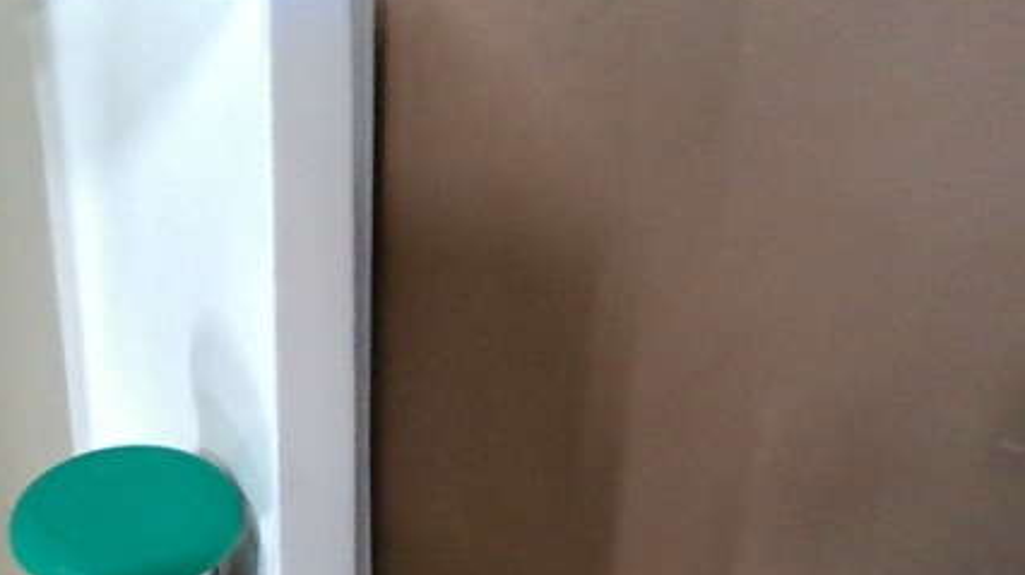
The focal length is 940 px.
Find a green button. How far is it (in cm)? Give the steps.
Pixel: (123, 523)
Edges: (10, 525), (241, 525)
Size in the image = 241 - 10 = 231 px
Actual size ≈ 3.7 cm
Depth = focal length · actual size / size in the image = 940 · 3.7 / 231 = 15.1 cm
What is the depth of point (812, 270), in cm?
15.5
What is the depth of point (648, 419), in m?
0.192
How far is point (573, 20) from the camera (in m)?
0.195
